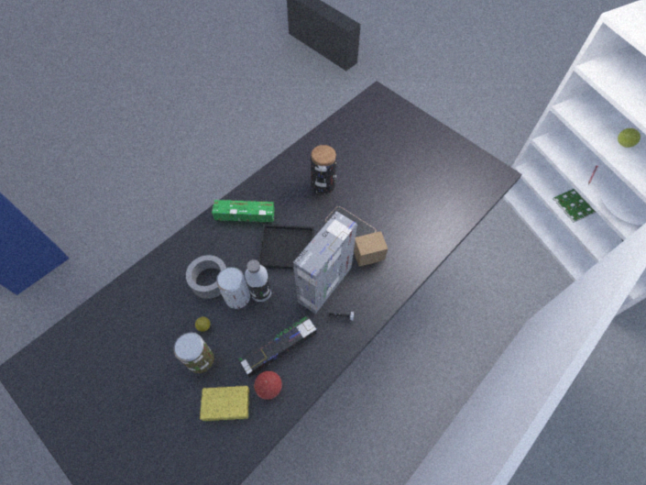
Measured from the camera, the closer of the surface at x=182, y=219 and the can at x=193, y=352 is the can at x=193, y=352.
From the viewpoint of this photo, the sponge at x=224, y=403 is 40.4 in away.
The box at x=324, y=261 and the can at x=193, y=352 sit about 14.0 in from each other.
The camera is separated from the tray at x=283, y=245 by 49.9 in.
